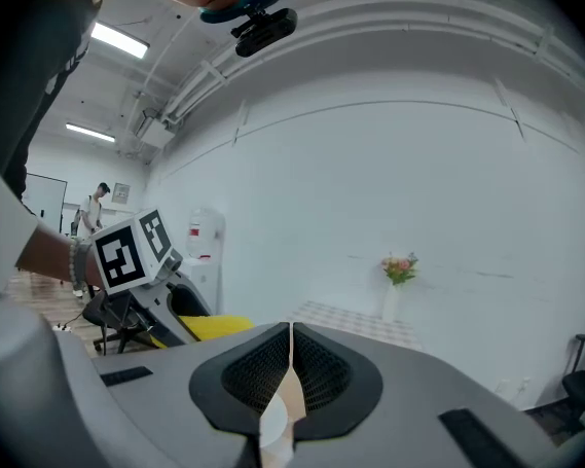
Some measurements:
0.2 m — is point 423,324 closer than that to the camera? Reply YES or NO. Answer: NO
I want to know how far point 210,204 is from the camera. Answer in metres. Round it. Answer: 1.5
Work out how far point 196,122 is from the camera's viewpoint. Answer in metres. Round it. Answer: 2.1
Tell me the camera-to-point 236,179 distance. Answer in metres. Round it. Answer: 1.3
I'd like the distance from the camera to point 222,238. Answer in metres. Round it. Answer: 1.3
